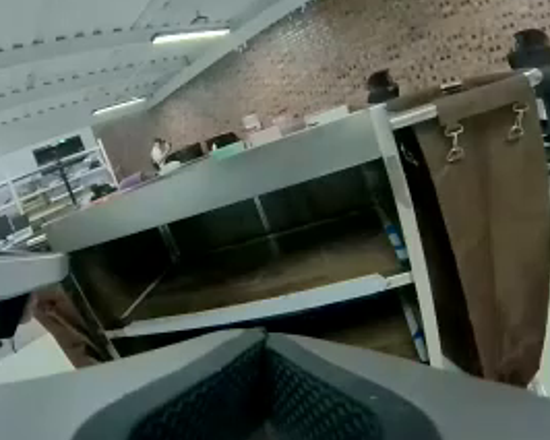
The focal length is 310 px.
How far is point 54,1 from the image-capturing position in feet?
6.564

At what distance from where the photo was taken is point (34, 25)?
7.221 feet

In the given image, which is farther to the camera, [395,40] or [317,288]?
[395,40]

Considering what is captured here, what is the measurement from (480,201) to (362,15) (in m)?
3.575

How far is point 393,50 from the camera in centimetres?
311.1

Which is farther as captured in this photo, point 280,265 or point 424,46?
point 424,46

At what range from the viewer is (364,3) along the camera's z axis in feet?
9.923

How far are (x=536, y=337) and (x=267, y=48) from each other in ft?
14.877

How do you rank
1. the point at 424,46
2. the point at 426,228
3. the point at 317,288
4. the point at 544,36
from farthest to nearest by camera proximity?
the point at 424,46, the point at 544,36, the point at 317,288, the point at 426,228

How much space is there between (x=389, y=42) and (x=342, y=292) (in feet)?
11.476

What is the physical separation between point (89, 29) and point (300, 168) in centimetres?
373.7

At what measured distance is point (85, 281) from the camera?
708 millimetres

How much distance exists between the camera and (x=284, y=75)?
13.641ft

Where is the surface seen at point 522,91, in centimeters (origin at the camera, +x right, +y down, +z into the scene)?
(40.3, -19.6, 40.2)

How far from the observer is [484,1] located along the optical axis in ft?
7.507

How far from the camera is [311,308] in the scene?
2.019 feet

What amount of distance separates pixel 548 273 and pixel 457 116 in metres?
0.402

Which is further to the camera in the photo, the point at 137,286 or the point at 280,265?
the point at 137,286

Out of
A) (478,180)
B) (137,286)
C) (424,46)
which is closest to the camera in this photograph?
(478,180)

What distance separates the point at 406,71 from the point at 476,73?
30.57 inches

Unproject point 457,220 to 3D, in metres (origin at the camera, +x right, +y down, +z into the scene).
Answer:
(0.323, 0.006, 0.511)

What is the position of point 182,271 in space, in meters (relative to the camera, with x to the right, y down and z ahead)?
(-0.286, 0.165, 0.959)

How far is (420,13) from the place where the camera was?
2.729 m
